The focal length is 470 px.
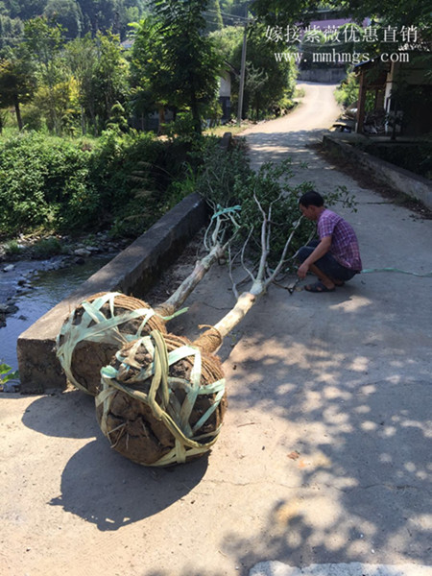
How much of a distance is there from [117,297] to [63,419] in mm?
855

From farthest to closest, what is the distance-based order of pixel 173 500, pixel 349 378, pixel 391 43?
1. pixel 391 43
2. pixel 349 378
3. pixel 173 500

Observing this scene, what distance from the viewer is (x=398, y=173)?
32.2ft

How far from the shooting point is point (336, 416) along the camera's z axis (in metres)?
3.02

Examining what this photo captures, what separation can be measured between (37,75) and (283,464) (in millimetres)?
28019

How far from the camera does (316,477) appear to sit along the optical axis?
2523 mm

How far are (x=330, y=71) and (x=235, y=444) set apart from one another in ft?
232

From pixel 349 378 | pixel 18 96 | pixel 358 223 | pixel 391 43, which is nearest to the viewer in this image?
pixel 349 378

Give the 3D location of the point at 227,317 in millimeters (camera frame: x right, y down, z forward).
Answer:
(85, 226, 3656)

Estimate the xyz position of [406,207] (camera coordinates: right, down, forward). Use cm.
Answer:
(342, -144, 850)

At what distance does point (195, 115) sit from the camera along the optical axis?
14234 millimetres

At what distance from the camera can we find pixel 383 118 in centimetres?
2059

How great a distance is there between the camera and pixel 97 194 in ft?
44.9

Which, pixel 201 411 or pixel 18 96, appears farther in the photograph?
pixel 18 96

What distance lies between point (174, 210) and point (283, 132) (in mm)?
17045

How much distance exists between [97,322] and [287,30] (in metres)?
16.1

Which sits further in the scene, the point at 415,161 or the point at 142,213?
the point at 415,161

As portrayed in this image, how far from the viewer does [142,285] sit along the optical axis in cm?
495

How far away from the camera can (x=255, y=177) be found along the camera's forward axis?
19.7 ft

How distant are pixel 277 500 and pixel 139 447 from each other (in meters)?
0.75

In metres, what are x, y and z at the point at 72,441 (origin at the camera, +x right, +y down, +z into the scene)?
(-0.86, 0.92, 2.85)

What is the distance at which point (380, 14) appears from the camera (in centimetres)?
1408

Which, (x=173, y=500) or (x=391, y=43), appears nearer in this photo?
(x=173, y=500)
